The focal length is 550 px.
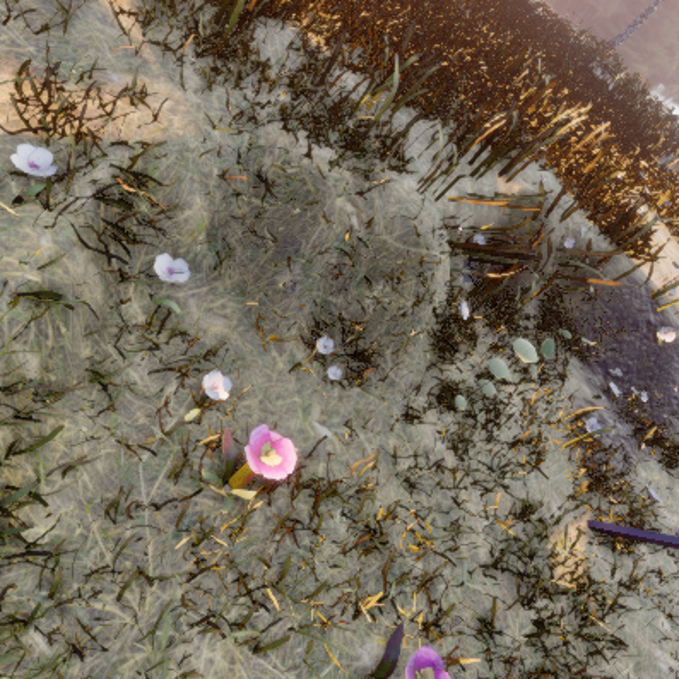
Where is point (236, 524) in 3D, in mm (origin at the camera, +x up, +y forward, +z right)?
(-1353, 4377, -761)

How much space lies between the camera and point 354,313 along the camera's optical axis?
20.5 ft

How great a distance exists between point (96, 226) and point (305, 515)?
2.81 meters

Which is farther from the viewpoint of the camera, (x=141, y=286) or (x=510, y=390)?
(x=510, y=390)

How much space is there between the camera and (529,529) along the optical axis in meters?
6.16

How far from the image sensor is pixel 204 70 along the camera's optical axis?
16.9 feet

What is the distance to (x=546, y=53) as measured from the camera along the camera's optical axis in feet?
57.4

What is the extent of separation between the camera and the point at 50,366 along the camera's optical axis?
3713mm

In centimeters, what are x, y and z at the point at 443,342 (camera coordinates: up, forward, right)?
(-1, 611, 117)

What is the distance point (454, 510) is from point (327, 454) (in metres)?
1.52

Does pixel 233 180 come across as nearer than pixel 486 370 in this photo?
Yes

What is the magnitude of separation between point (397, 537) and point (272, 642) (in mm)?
1592

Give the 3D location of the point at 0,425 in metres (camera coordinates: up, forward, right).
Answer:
(-0.44, 3.14, -1.83)

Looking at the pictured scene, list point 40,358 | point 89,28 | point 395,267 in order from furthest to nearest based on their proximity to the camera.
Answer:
point 395,267
point 89,28
point 40,358

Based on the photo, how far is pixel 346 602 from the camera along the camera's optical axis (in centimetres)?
452

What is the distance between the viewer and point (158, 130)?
461cm

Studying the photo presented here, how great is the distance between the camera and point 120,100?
177 inches

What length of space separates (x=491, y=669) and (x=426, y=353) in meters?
2.93

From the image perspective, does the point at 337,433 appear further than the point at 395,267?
No

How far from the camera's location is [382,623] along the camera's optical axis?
4633 mm

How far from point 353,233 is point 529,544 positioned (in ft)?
11.7

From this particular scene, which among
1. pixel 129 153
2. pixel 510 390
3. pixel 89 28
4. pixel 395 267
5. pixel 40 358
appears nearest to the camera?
pixel 40 358

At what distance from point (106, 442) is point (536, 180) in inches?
334
